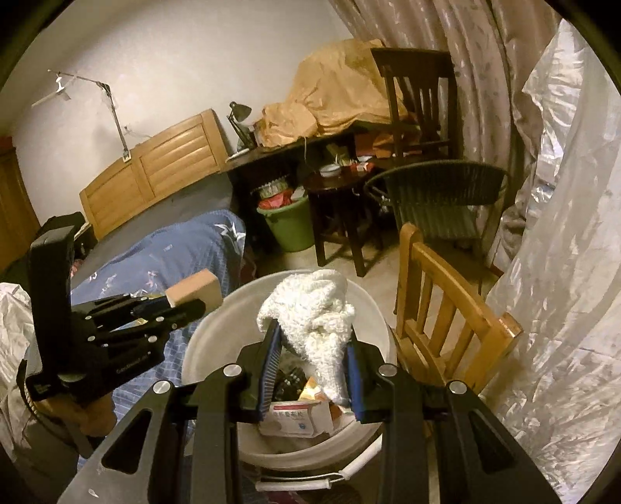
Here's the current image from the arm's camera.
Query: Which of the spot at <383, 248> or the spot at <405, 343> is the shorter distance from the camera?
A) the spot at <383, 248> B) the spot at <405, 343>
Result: B) the spot at <405, 343>
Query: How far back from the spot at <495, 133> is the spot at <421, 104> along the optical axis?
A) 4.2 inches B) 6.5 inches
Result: B) 6.5 inches
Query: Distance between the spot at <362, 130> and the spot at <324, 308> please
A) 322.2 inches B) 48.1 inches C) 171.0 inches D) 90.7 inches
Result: B) 48.1 inches
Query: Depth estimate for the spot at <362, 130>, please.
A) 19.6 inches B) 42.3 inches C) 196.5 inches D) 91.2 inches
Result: B) 42.3 inches
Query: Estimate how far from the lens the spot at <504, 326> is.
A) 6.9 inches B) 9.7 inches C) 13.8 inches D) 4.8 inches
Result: A) 6.9 inches
